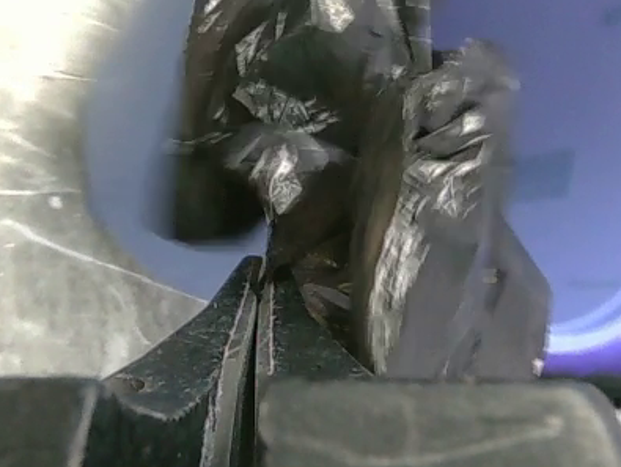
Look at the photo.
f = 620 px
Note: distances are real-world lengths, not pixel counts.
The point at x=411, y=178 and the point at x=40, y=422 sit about 10 centimetres from each other.
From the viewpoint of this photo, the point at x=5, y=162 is 37 centimetres away.
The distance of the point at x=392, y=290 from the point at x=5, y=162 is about 32 centimetres.
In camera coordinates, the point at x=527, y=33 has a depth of 34 centimetres.
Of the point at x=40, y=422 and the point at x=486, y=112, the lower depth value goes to the point at x=40, y=422.
